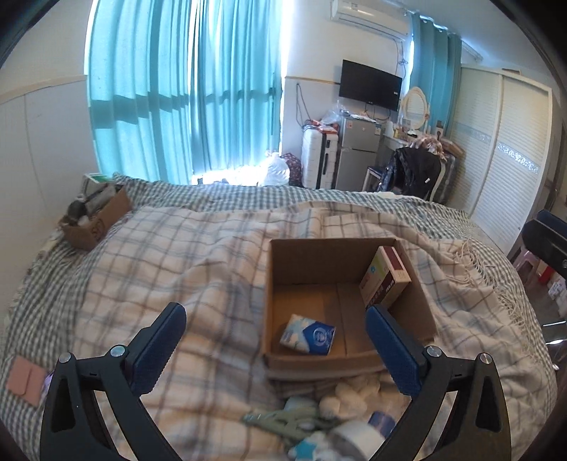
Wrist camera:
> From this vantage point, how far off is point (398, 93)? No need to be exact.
169 centimetres
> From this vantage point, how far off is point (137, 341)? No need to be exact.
7 centimetres
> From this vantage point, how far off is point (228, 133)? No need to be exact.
212 centimetres
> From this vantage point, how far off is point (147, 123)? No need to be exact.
105 centimetres
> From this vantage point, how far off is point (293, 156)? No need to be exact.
207 centimetres
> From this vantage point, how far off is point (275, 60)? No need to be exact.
166 centimetres
